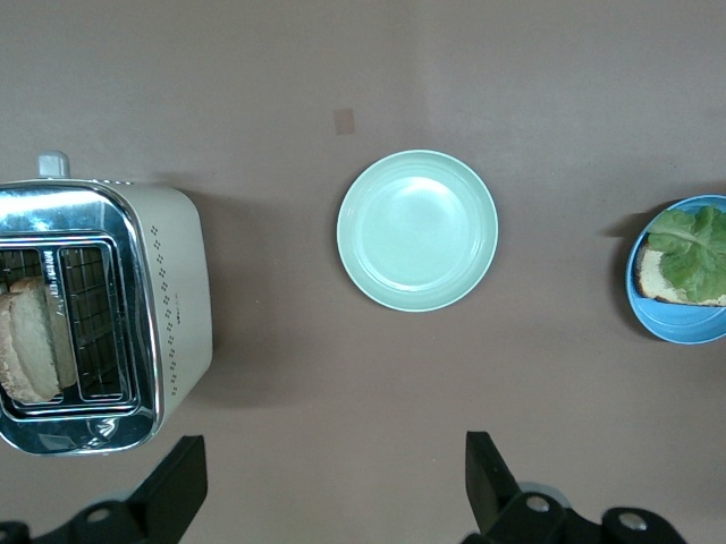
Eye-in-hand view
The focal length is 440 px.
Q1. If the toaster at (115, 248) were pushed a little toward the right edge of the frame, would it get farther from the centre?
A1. no

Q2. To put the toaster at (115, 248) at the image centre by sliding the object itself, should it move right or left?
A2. right

